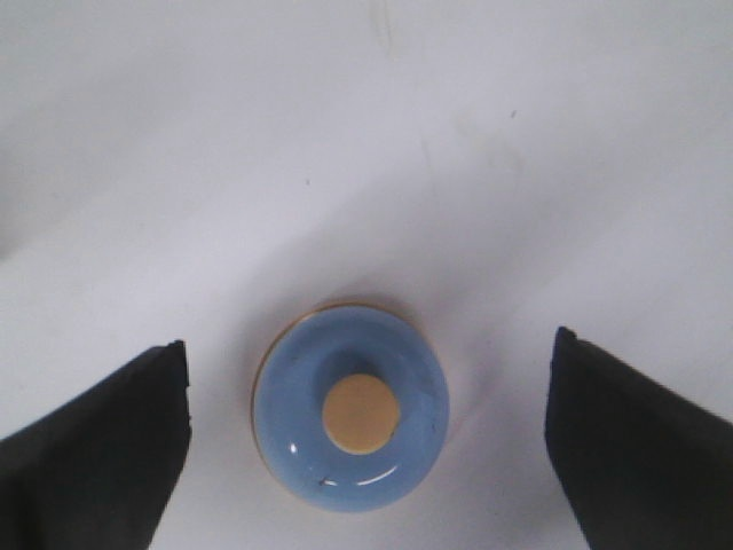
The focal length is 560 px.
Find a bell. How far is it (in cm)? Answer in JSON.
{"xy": [352, 418], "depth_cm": 15.0}
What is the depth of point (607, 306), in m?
0.201
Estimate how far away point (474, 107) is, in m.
0.211
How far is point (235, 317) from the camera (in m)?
0.190
